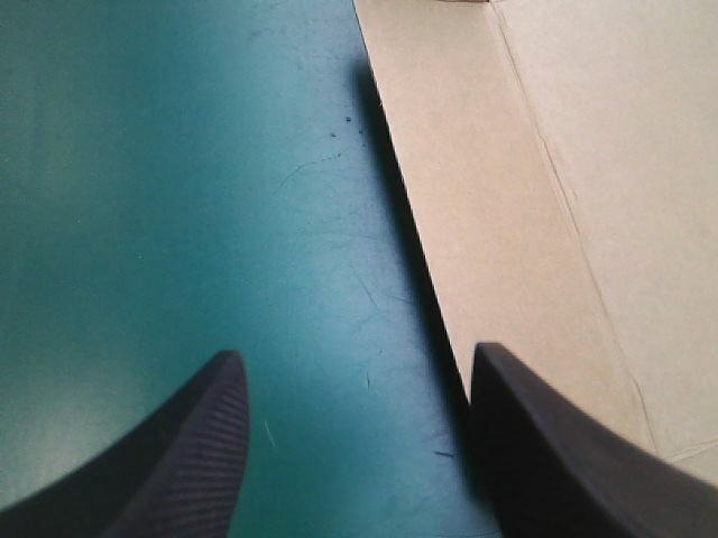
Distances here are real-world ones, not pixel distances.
1. How much is the distance from pixel x=26, y=349 to pixel x=220, y=494? A rough figure will do. Answer in a sentence.
Measured in 3D, the distance from pixel x=26, y=349 to pixel x=220, y=494 is 23 cm.
2. Pixel x=26, y=349: less than 70 cm from camera?
yes
3. Give me the range from the camera to pixel x=438, y=216. A rough figure will do. Tell me briefly.
Pixel x=438, y=216 appears at a camera distance of 31 cm.
4. How far off is pixel x=220, y=494 from whoever took this picture? A rough figure will do. Tell me briefly.
Pixel x=220, y=494 lies at roughly 10 cm from the camera.
5. Is pixel x=227, y=374 at a shallower depth than pixel x=687, y=182?
yes
